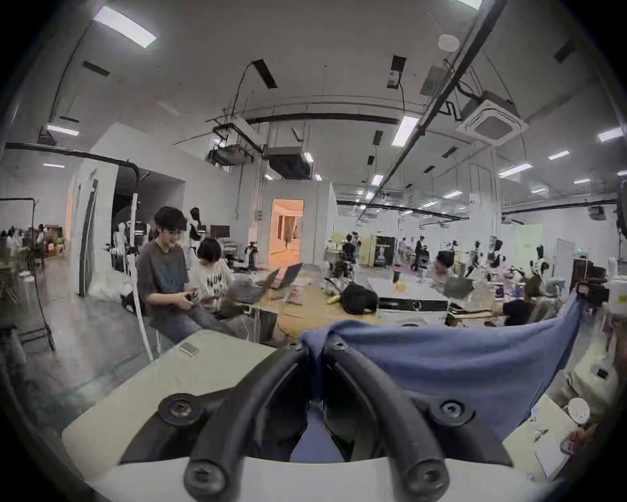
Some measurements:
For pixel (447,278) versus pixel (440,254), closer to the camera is pixel (447,278).
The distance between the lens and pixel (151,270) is 0.92 meters.
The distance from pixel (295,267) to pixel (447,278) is 1.39 meters.
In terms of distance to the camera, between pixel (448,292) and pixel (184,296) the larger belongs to pixel (448,292).
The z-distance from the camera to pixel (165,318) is 0.95 meters.
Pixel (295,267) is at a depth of 1.55 meters.
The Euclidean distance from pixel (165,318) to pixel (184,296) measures 0.22 meters.
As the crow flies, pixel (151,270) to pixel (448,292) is 2.34 meters.
